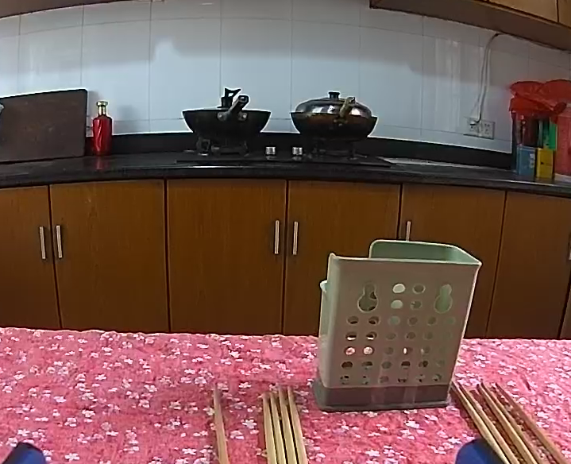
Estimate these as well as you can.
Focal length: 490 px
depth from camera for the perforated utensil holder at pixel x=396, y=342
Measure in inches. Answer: I'd say 16.2 inches.
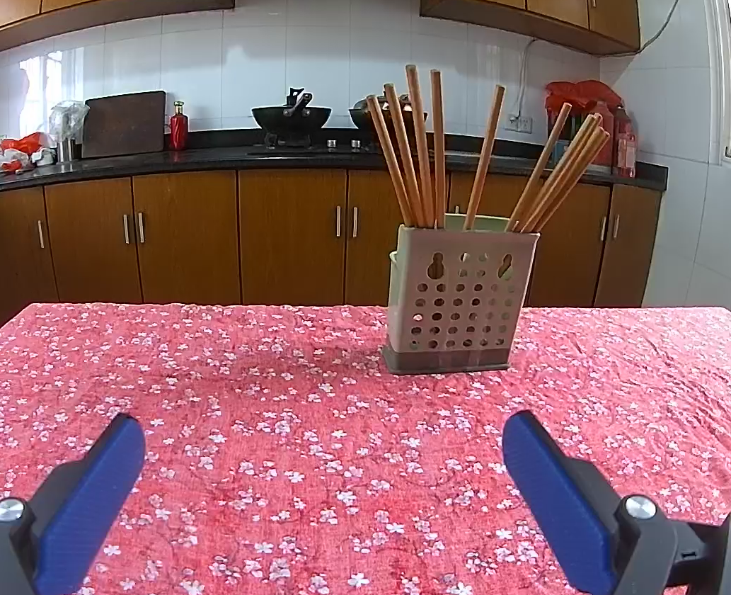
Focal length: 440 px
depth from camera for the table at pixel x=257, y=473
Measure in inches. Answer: I'd say 10.9 inches.
